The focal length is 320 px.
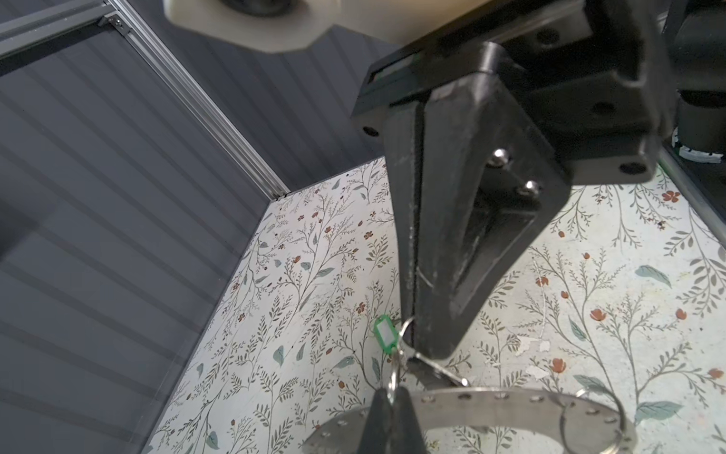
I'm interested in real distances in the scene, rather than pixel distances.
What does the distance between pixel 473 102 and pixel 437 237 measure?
3.7 cm

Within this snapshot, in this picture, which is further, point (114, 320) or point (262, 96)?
point (262, 96)

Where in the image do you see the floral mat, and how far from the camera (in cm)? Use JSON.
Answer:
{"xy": [625, 284], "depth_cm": 27.3}

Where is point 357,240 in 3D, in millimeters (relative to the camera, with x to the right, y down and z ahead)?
(-6, 20, 532)

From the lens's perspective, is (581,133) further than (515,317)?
No

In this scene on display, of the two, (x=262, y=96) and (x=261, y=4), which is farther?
(x=262, y=96)

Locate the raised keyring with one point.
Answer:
[525, 412]

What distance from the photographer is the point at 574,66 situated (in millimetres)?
85

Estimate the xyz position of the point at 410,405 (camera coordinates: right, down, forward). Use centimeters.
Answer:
(1.3, 4.4, 8.4)

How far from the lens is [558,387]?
0.26 metres

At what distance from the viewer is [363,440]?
2.91 inches

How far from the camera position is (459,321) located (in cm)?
10.5

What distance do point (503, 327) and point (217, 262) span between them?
594 mm

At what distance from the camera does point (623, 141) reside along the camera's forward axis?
93mm

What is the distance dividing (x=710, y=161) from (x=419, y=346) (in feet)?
1.26

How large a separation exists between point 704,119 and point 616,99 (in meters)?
0.32

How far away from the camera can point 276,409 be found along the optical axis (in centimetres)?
40.4

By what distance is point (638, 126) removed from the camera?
8.8 cm

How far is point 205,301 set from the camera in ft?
2.17
